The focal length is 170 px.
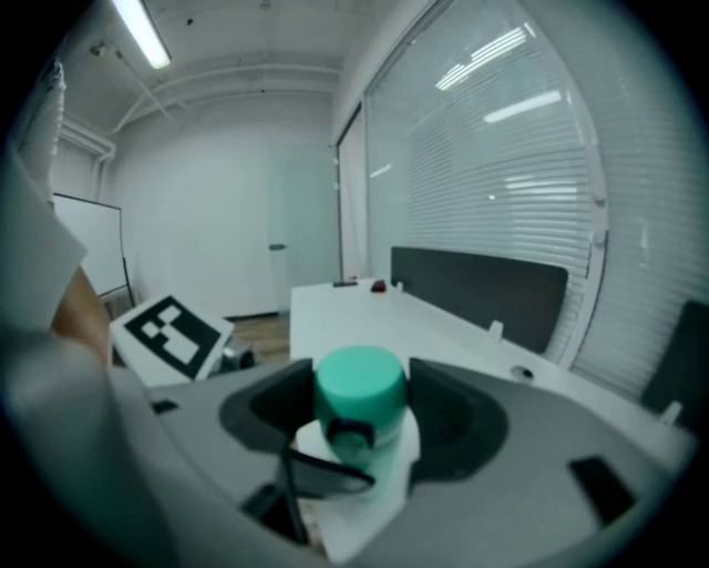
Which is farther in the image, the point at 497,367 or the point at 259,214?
the point at 259,214

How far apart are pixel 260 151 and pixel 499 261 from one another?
2865 mm

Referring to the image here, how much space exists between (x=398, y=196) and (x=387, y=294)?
0.579m

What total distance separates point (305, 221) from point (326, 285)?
4.203 feet

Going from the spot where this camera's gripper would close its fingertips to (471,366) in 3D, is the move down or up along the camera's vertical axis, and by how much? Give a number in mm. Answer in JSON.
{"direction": "down", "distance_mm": 170}

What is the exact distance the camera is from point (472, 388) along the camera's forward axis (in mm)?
50

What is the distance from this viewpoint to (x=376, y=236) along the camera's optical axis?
1.235 metres

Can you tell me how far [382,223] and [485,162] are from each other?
2.474 ft

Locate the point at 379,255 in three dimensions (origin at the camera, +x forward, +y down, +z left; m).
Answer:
(1.215, -0.172, -0.167)

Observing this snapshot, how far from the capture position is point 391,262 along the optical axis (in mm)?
1001

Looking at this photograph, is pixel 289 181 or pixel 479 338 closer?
pixel 479 338

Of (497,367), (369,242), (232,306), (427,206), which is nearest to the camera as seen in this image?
(497,367)

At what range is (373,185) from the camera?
45.72 inches

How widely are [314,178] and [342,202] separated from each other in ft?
1.689

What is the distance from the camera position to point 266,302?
2.332m

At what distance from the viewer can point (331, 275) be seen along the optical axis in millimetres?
2336

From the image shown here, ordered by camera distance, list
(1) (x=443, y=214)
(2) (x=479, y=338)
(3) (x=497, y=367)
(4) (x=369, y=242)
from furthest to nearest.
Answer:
(4) (x=369, y=242) > (1) (x=443, y=214) > (2) (x=479, y=338) > (3) (x=497, y=367)

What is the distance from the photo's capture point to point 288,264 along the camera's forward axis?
2.106 m

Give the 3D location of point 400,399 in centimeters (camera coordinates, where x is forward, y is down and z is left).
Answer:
(7.7, 6.5, -2.4)

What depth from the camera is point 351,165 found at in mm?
1940

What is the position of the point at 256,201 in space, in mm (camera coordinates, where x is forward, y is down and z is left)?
(1979, -1074, 1387)

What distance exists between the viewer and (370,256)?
4.462 feet

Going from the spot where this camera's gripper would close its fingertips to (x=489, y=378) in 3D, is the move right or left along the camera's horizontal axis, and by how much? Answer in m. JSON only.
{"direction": "right", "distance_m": 0.062}

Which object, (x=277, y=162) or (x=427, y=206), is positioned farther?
(x=277, y=162)

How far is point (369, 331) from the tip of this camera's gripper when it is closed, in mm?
476

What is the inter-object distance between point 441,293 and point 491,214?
36.2 cm

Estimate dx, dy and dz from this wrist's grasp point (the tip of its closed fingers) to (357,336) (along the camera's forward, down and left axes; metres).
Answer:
(0.422, 0.136, -0.008)
